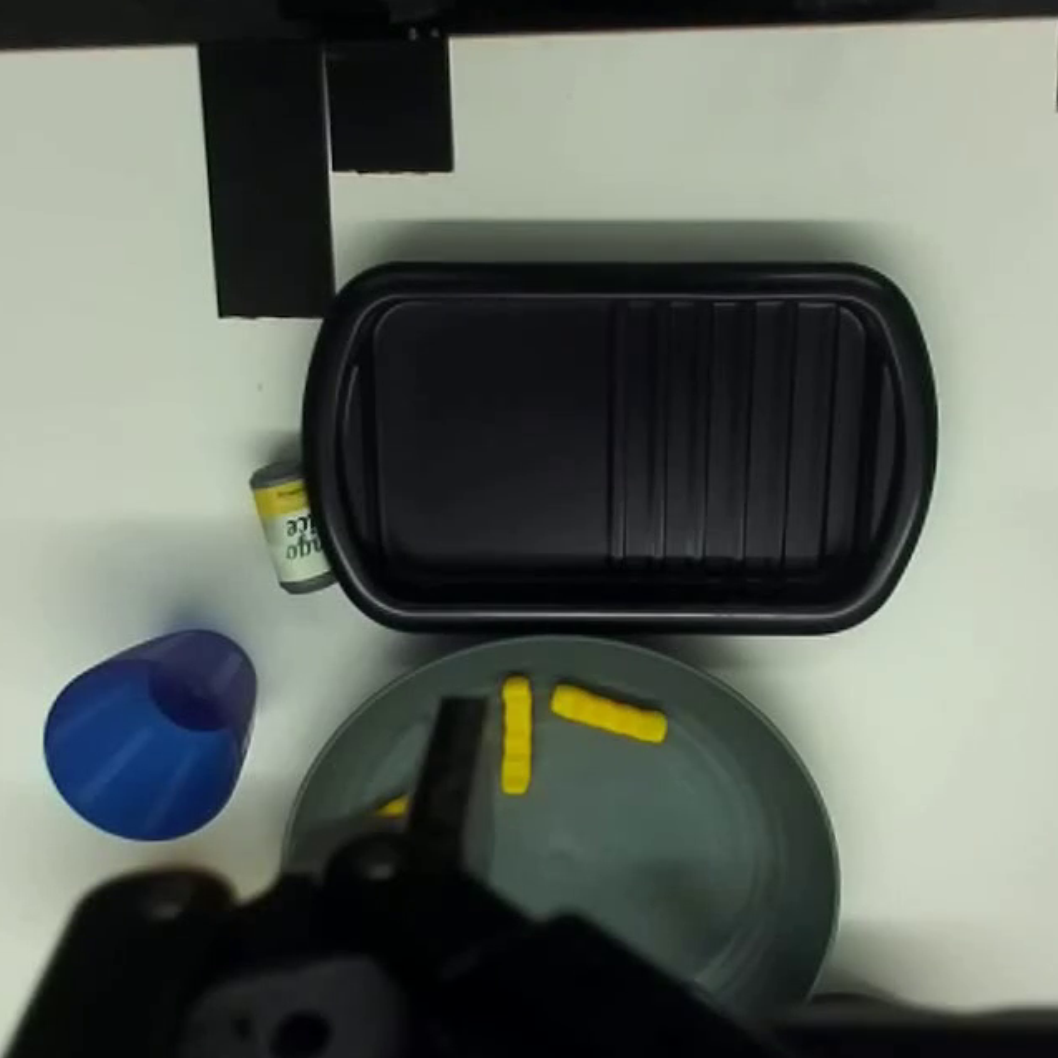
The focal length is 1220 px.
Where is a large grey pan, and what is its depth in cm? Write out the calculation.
Location: (666, 839)
Edges: (355, 714), (838, 881)
Size in pixels = sqrt((838 - 355)^2 + (881 - 714)^2) = 511 px
Real size ≈ 22.9 cm
Distance from the camera = focal length * real size / size in pixels = 1220 * 22.9 / 511 = 54.7 cm
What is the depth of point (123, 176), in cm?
50.3
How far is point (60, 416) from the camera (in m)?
0.532
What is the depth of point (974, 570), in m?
0.544
